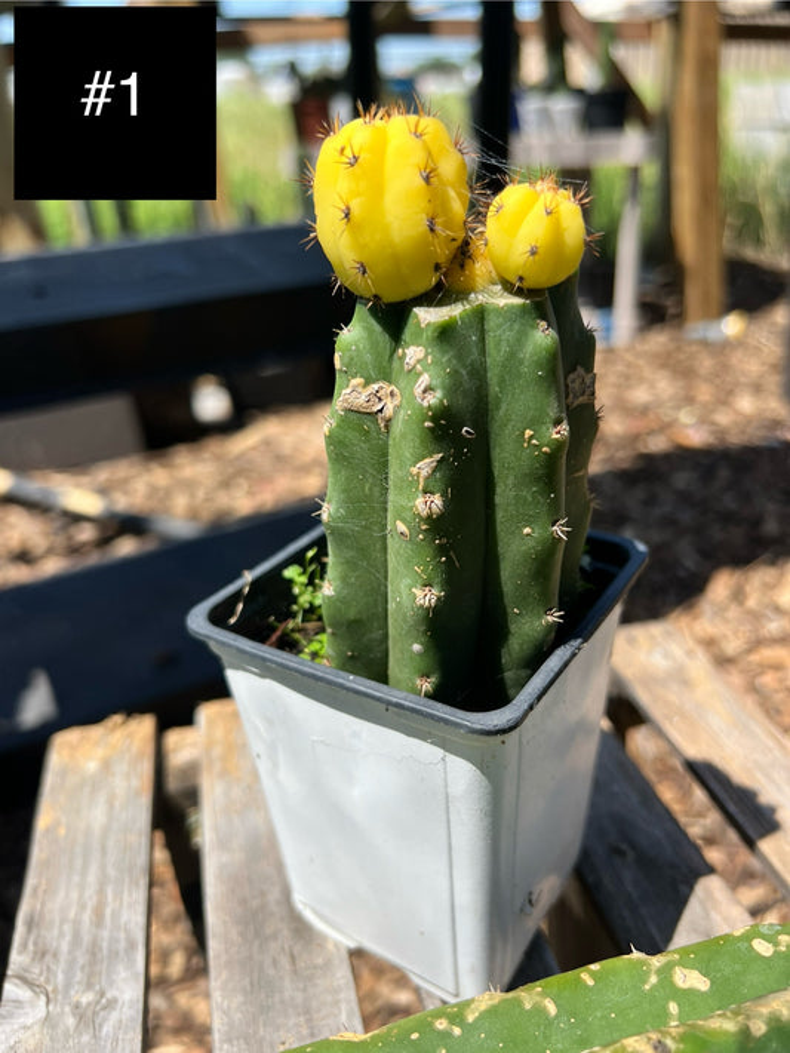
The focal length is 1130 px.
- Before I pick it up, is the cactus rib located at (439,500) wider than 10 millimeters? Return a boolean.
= true
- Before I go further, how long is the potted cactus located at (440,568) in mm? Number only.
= 230
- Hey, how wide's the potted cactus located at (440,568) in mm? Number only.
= 113
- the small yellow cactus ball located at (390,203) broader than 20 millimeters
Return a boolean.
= true
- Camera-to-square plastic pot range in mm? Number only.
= 312
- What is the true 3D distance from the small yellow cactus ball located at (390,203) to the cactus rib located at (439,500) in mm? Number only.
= 72
